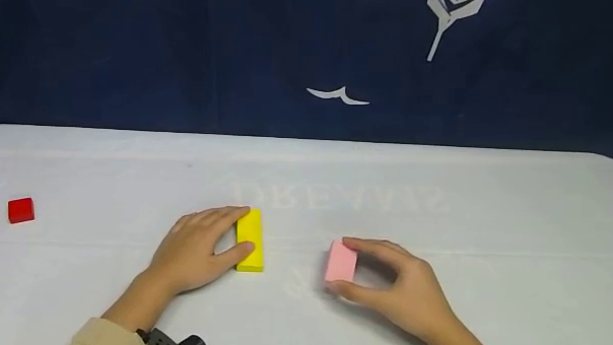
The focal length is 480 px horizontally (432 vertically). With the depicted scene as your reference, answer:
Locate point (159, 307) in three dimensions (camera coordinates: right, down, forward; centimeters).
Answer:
(-14.8, 15.2, 47.6)

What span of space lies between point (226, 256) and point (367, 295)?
0.499 ft

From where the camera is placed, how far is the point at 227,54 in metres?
0.60

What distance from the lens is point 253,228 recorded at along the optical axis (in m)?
0.60

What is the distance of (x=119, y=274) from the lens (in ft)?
1.75

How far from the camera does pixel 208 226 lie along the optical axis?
560 millimetres

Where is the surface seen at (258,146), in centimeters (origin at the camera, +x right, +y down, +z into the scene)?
(-7.4, -4.4, 72.8)

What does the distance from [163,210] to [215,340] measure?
196mm

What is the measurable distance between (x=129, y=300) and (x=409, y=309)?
0.27 m

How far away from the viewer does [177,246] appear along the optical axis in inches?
20.77

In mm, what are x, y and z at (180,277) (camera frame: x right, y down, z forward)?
(-134, 124, 503)

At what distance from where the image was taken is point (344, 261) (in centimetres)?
56.3

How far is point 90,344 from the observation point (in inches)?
16.41

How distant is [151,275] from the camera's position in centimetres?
49.7

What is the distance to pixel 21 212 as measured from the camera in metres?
0.56
